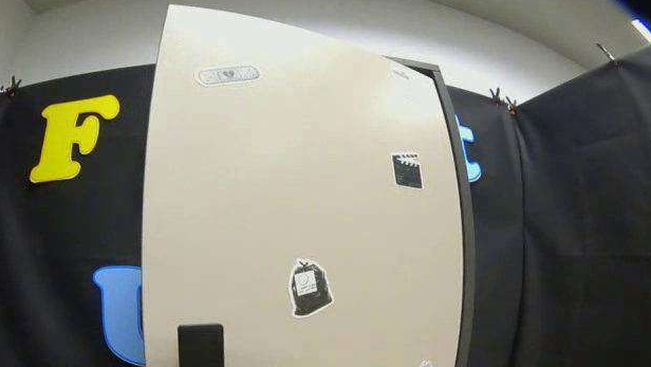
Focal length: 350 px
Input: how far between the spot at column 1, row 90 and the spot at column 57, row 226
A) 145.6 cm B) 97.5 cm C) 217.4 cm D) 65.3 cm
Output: D
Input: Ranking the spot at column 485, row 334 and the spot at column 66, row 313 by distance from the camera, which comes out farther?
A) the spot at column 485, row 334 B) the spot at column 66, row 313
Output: A
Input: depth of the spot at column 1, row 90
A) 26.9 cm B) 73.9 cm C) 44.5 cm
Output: B
